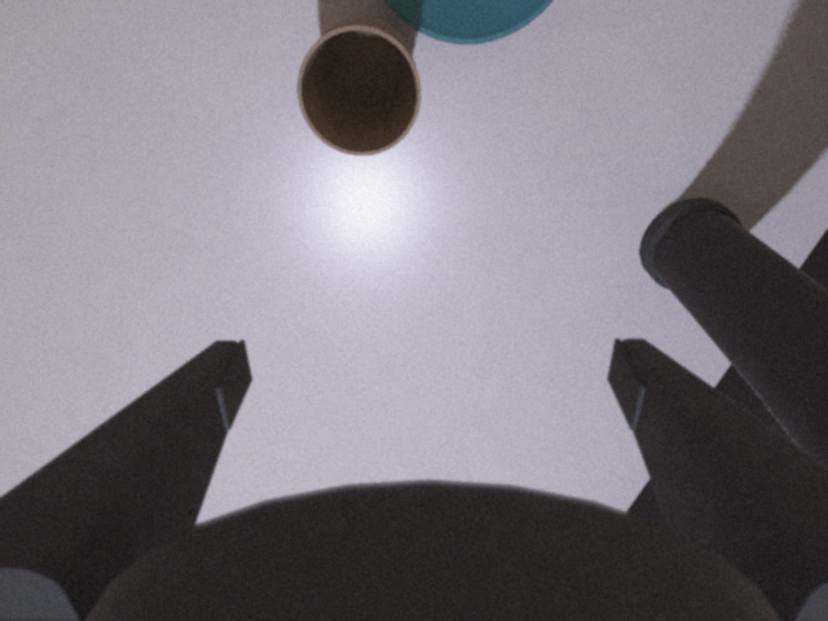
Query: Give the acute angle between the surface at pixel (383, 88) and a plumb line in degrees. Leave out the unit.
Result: 90
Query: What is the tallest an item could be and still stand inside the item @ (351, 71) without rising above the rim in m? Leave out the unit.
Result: 0.119
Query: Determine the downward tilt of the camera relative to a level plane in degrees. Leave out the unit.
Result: 58
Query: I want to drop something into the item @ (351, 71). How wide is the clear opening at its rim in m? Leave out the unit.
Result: 0.069
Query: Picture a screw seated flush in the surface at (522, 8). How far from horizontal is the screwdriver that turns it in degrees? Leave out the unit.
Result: 58
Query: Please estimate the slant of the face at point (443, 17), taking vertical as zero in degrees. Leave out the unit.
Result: 59
